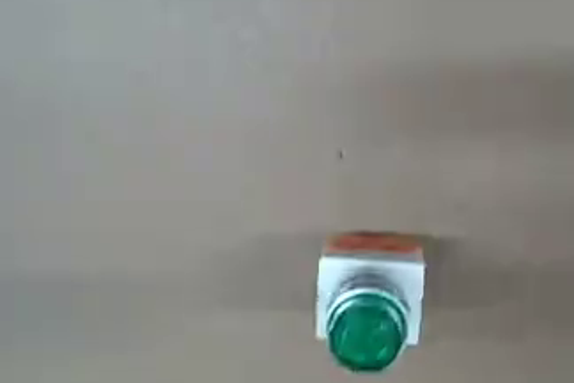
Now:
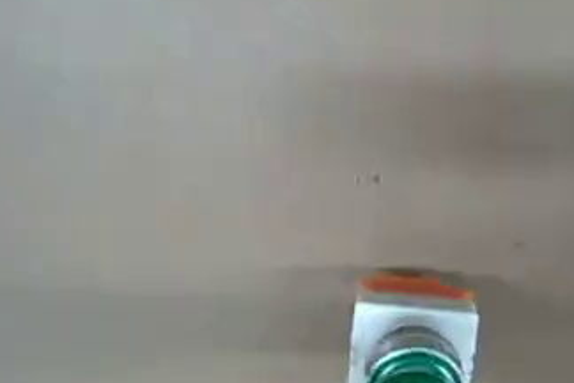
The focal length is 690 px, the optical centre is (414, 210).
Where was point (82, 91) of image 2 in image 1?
[75, 81]
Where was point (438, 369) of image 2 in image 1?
[386, 307]
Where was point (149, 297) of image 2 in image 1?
[141, 263]
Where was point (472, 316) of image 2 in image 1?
[420, 266]
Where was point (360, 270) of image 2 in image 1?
[326, 233]
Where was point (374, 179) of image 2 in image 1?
[337, 153]
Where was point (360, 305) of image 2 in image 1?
[324, 260]
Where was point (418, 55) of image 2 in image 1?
[371, 41]
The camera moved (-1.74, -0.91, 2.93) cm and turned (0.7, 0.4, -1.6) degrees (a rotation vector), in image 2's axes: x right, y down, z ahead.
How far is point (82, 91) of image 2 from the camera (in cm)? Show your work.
Same point in image 1: (75, 81)
Lens distortion: small
With the camera's turn undone = (75, 81) rotated by (-0.7, -0.4, 1.6) degrees = (73, 80)
Parallax in y = 80 − 91 = -11 px
Pixels from centre = 80 − 210 = -130 px
Depth = (focal length × move down − pixels from centre × move ahead) ÷ parallax = (690 × (-0.91) − (-130) × 2.93) ÷ (-11) = (-627.9 − (-380.9)) ÷ (-11) = -247 ÷ (-11) = 22.5 cm
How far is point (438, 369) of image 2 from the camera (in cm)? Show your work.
Same point in image 1: (386, 307)
Lens distortion: small
With the camera's turn undone = (386, 307) rotated by (-0.7, -0.4, 1.6) degrees = (378, 315)
Parallax in x = 378 − 438 = -60 px
Pixels from centre = 378 − 414 = -36 px
Depth = (focal length × move right − pixels from centre × move ahead) ÷ parallax = (690 × (-1.74) − (-36) × 2.93) ÷ (-60) = (-1200.6 − (-105.48)) ÷ (-60) = -1095.12 ÷ (-60) = 18.3 cm
